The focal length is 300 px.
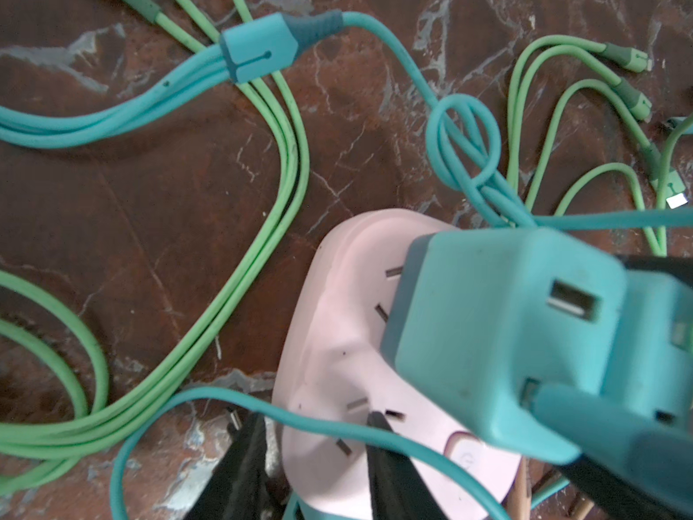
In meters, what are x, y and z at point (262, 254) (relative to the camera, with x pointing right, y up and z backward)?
(-0.032, 0.002, -0.109)

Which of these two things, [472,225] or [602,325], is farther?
[472,225]

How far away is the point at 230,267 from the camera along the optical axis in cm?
11.0

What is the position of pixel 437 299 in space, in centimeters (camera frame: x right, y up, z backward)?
(2.1, -0.9, -7.4)

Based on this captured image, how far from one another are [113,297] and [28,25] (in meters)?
0.087

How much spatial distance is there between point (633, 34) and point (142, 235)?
27.9 centimetres

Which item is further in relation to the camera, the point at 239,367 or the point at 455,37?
the point at 455,37

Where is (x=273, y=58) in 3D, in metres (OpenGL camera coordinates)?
(-0.024, 0.062, -0.096)

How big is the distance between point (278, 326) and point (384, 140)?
8.7 cm

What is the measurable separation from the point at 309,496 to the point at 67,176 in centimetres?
12.6

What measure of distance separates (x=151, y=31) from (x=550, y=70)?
7.45 inches

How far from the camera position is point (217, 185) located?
0.355 feet

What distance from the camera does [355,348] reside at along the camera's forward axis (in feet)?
0.315

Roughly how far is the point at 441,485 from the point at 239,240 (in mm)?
111

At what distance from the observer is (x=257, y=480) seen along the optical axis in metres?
0.080

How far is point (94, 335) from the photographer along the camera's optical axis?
0.094 metres

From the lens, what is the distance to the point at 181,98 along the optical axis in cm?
9.2

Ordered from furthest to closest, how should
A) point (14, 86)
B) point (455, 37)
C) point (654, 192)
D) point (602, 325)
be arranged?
point (654, 192) > point (455, 37) > point (14, 86) > point (602, 325)

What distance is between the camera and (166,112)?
9.3 cm

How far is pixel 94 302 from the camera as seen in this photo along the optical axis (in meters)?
0.094

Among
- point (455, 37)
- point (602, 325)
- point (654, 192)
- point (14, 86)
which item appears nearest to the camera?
point (602, 325)

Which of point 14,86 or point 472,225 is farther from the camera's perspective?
point 472,225

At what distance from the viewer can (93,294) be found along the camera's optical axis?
0.094m
